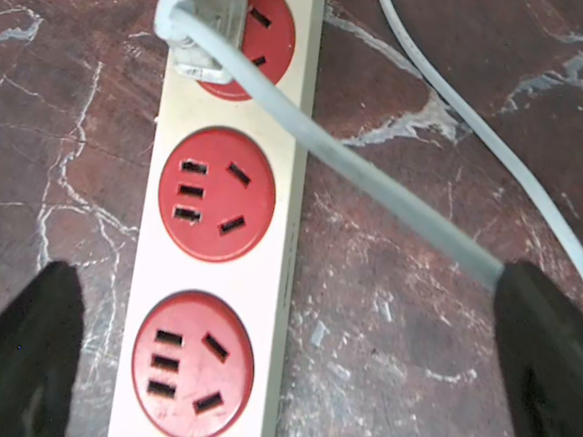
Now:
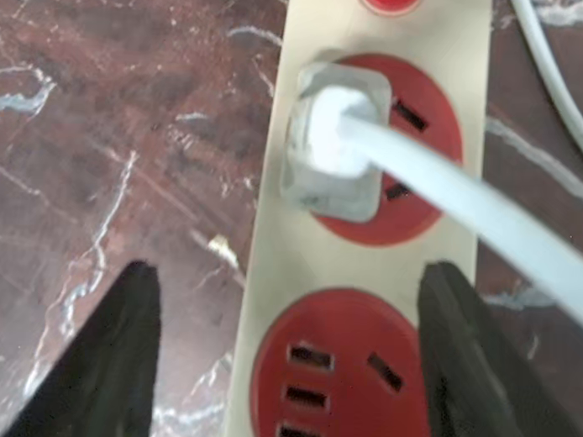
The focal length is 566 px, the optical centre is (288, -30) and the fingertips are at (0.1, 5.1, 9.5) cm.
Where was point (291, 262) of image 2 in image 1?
[185, 113]
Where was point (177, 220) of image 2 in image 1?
[132, 105]
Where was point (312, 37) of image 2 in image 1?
out of view
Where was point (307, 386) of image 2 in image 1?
[192, 184]
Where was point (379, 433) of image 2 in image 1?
[235, 208]
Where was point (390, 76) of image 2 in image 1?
out of view
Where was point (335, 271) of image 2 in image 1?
[212, 116]
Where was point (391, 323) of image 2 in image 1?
[245, 145]
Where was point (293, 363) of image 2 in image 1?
[183, 171]
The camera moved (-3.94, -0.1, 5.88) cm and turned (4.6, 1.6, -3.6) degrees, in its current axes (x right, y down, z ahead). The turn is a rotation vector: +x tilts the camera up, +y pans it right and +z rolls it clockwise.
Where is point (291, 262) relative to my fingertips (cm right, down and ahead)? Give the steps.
Match in image 1: (185, 113)
Lens distortion: small
Corrected for the turn = (185, 113) rotated by (-4.6, -1.6, 3.6) degrees = (155, 156)
Parallax in x = 155 - 291 = -136 px
Pixels from centre = 155 - 288 = -133 px
Depth = (focal length · move right - pixels from centre · move ahead) / parallax = (566 · (-3.94) - (-133) · 5.88) / (-136) = (-2230.04 - (-782.04)) / (-136) = -1448 / (-136) = 10.6 cm
Right of the camera ≈ 0.1 cm
Down from the camera ≈ 5.1 cm
From the fingertips = (right, down, depth) - fingertips = (0.1, 5.1, 10.6) - (0.1, 5.1, 9.5) = (0.0, 0.0, 1.1) cm
Is that point where the fingertips would close? maybe
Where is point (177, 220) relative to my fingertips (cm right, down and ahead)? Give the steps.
Match in image 1: (132, 105)
Lens distortion: small
Corrected for the turn = (132, 105) rotated by (-4.6, -1.6, 3.6) degrees = (101, 144)
Parallax in x = 101 - 177 = -76 px
Pixels from centre = 101 - 288 = -187 px
Depth = (focal length · move right - pixels from centre · move ahead) / parallax = (566 · (-3.94) - (-187) · 5.88) / (-76) = (-2230.04 - (-1099.56)) / (-76) = -1130.48 / (-76) = 14.9 cm
Right of the camera ≈ -2.9 cm
Down from the camera ≈ 6.1 cm
From the fingertips = (right, down, depth) - fingertips = (-2.9, 6.1, 14.9) - (0.1, 5.1, 9.5) = (-3.0, 1.0, 5.4) cm
Is that point where the fingertips would close? no
